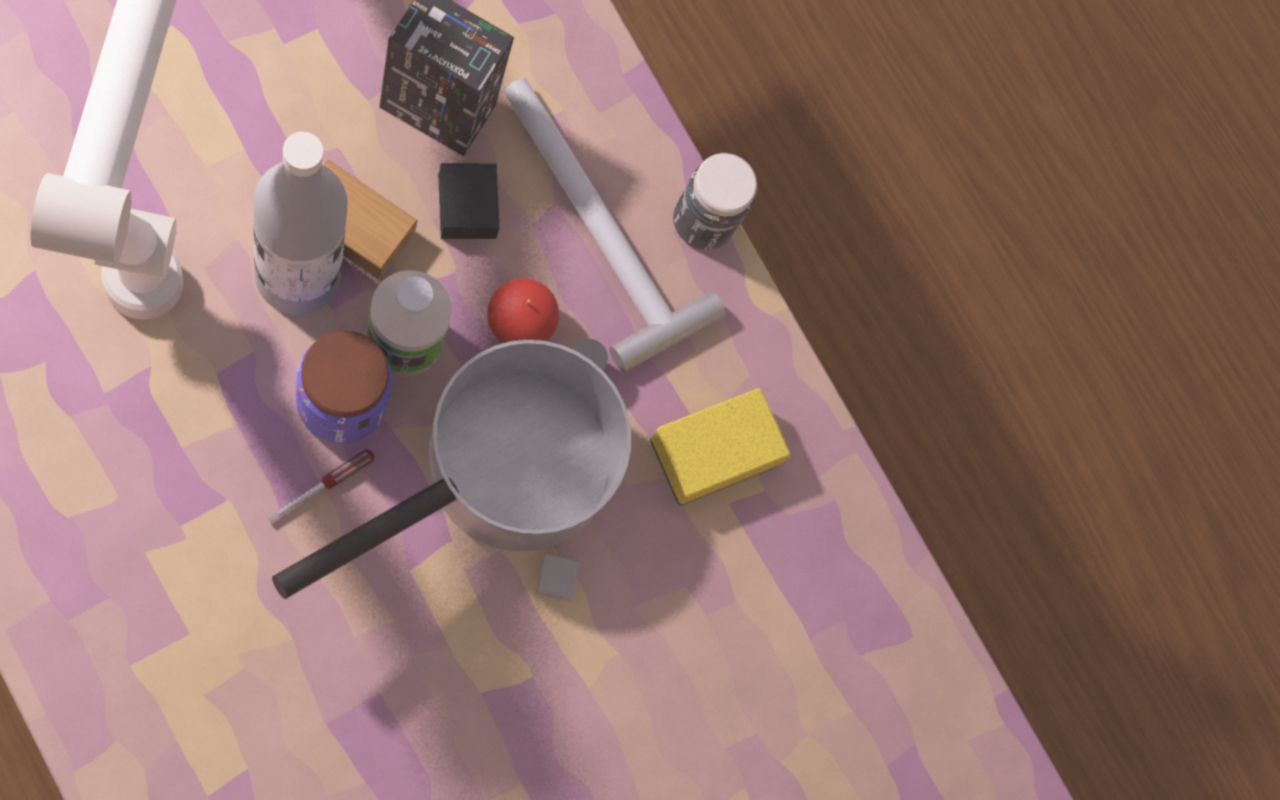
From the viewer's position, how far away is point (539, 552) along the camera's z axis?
1801 millimetres

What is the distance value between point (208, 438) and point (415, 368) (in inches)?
7.49

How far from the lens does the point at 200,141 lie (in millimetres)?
1843

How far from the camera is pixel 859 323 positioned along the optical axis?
2.658 meters

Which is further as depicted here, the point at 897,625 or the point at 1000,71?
the point at 1000,71

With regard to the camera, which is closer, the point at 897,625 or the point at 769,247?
the point at 897,625

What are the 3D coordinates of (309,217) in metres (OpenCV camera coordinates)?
(-0.263, -0.145, 1.616)

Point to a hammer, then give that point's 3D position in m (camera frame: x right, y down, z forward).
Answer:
[612, 243], at (-0.025, -0.144, 1.861)

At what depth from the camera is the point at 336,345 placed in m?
1.717

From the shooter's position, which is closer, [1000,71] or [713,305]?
[713,305]

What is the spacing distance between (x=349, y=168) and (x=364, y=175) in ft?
0.049

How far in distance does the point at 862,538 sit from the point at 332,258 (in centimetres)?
54.5

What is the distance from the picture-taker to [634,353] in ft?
6.027

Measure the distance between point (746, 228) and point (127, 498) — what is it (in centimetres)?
112.8

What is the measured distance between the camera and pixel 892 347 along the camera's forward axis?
8.719ft

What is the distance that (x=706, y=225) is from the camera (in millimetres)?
1838

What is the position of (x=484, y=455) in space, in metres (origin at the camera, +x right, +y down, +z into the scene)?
(-0.139, 0.050, 1.810)

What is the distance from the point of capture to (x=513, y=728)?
1.757 m
